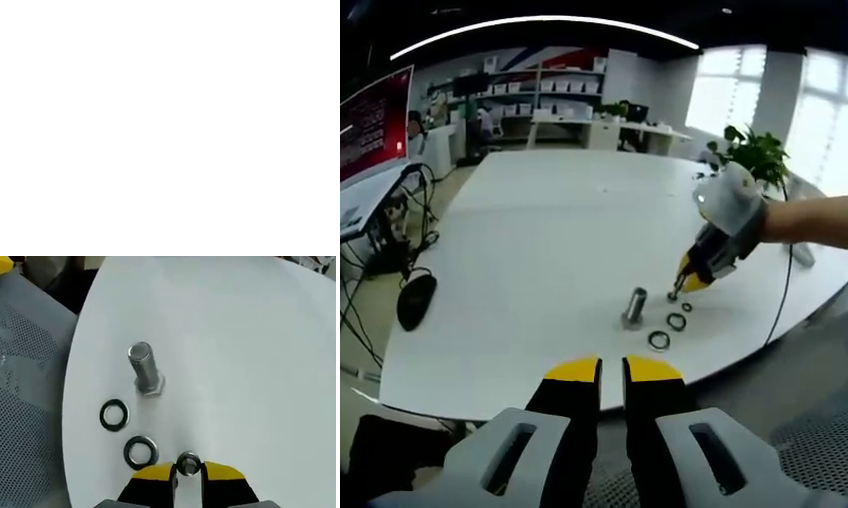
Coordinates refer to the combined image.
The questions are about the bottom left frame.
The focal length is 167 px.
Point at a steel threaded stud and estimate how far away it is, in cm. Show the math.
Pixel: (144, 368)
Edge pixels: (135, 372), (155, 365)
Apparent span = √((155 - 135)² + (372 - 365)²) = 21 px
Real span ≈ 1.8 cm
Distance = focal length × real span / apparent span = 167 × 1.8 / 21 = 14.3 cm
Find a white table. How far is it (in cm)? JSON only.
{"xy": [256, 358], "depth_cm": 20.3}
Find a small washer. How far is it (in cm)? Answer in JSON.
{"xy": [188, 463], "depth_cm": 12.4}
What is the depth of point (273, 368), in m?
0.199
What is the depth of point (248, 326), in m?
0.223
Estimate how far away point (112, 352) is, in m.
0.202
